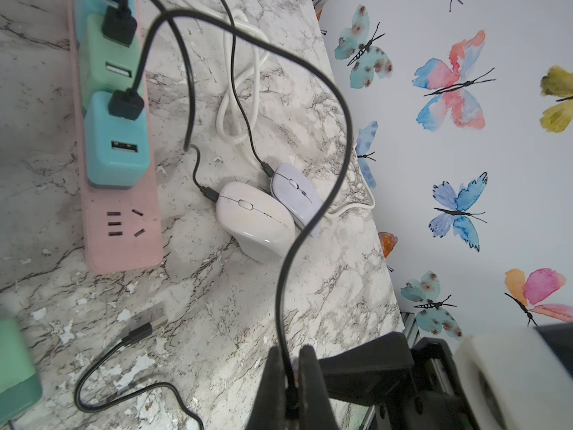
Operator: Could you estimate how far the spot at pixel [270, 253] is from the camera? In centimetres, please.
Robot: 26.9 centimetres.
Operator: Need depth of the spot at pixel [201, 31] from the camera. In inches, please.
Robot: 10.9 inches.
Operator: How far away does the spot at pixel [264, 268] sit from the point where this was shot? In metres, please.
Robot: 0.282 metres.
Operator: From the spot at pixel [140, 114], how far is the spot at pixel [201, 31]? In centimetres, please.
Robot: 19.5 centimetres.
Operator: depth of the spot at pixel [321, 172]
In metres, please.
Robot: 0.411 metres.
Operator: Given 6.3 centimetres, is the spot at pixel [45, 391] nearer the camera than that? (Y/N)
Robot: N.
